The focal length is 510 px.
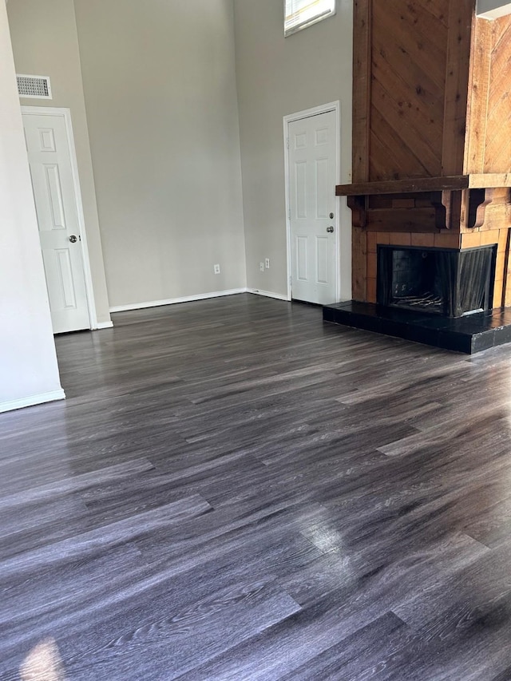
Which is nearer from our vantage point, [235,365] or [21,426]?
[21,426]

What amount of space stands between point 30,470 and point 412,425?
6.58 ft

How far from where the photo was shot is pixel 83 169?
526cm

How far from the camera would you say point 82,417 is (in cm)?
316

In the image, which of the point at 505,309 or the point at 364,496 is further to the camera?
the point at 505,309

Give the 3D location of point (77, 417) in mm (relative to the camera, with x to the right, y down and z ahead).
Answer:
(-1106, 477, 3178)

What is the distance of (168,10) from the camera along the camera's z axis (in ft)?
19.8

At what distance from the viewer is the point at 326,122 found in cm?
532

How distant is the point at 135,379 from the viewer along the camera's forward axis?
3814 mm

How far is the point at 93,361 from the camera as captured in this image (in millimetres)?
4352

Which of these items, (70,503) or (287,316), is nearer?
(70,503)

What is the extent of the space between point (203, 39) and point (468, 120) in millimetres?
3906

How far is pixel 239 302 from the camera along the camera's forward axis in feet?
21.6

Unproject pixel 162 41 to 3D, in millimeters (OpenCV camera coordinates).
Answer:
(-1106, -3552, 6070)

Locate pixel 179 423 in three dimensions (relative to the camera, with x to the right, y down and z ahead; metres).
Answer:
(-0.45, 0.49, 3.00)

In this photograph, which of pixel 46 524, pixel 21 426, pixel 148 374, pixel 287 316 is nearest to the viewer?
pixel 46 524

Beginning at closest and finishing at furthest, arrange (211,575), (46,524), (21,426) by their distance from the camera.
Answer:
(211,575), (46,524), (21,426)

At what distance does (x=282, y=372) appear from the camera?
3762 millimetres

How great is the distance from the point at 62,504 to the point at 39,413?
122 cm

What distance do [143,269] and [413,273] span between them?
3.25m

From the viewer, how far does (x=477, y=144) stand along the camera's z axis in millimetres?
4012

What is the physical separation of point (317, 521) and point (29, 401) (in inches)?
89.0

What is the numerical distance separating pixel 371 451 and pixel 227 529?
90 cm
